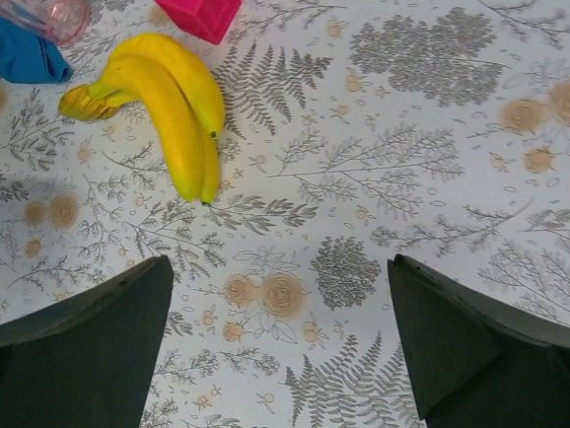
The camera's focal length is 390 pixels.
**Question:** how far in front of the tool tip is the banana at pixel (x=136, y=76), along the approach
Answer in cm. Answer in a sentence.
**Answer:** In the gripper's forward direction, the gap from the tips to the banana at pixel (x=136, y=76) measures 22.1 centimeters.

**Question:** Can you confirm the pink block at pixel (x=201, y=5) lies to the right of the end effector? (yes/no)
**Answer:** no

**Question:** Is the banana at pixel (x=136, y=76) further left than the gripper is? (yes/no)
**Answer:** yes

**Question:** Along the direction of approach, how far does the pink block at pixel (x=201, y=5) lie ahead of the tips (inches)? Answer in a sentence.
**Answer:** To be level with the pink block at pixel (x=201, y=5), the gripper must still advance 11.2 inches.

